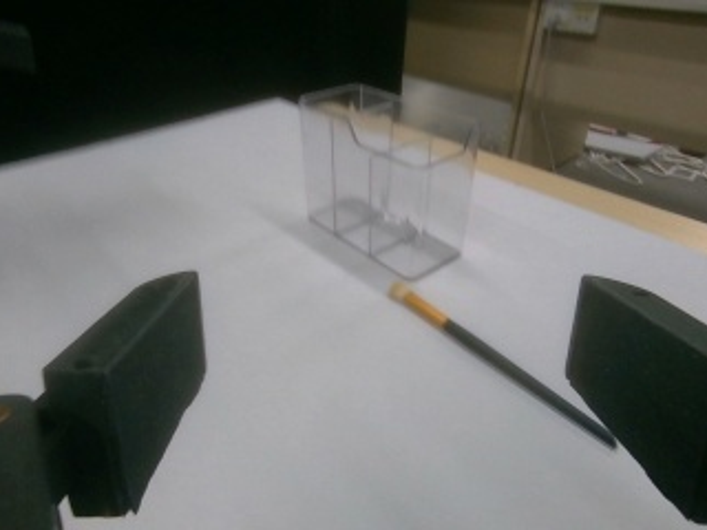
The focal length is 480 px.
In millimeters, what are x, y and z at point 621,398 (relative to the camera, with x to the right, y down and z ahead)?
(46, 23, 83)

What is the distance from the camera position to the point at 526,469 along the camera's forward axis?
21.1 centimetres

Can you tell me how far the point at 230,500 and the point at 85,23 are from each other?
0.983 m

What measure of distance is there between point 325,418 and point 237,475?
0.160 ft

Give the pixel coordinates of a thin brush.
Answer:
(491, 356)

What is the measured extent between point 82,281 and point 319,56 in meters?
1.084

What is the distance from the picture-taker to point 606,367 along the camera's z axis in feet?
0.285

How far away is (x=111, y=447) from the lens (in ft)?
0.204

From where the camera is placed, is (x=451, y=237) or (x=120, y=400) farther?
(x=451, y=237)

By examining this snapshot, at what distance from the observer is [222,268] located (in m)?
0.342

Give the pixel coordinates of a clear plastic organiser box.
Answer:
(387, 175)

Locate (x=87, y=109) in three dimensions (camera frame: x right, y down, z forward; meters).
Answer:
(-0.540, -0.316, 0.954)

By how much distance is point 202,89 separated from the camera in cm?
108.8

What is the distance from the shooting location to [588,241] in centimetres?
35.5

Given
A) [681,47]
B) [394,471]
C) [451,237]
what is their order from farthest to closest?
[681,47] → [451,237] → [394,471]

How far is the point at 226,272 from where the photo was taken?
0.339 m

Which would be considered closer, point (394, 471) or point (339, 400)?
point (394, 471)

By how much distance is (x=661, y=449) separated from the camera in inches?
2.96

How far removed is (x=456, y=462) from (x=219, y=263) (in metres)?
0.214
